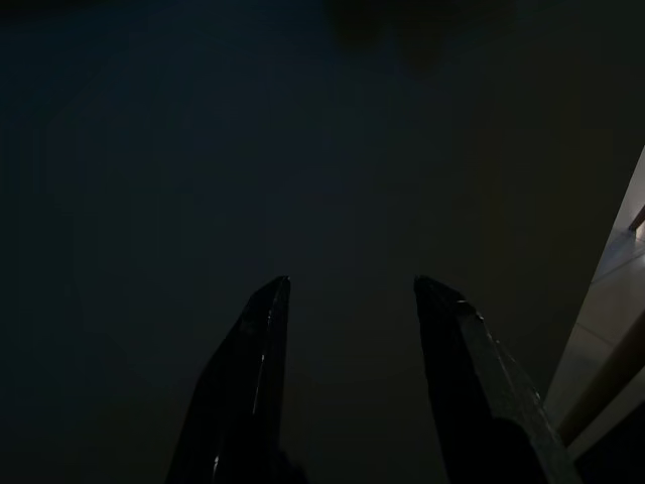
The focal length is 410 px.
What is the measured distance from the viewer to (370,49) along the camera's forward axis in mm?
198

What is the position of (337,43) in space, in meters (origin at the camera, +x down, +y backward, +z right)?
(-0.092, -0.189, 0.004)

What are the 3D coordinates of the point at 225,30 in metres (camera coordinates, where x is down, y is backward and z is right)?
(-0.086, -0.164, -0.042)

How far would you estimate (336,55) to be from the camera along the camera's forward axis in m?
0.19

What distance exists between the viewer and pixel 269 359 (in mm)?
83

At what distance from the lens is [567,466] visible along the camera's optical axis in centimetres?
5.9

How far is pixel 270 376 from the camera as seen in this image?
0.270 feet

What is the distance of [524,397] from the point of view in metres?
0.07

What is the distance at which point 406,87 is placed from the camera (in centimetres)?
21.9

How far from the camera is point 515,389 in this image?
0.232ft

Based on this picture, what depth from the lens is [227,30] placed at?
0.540ft
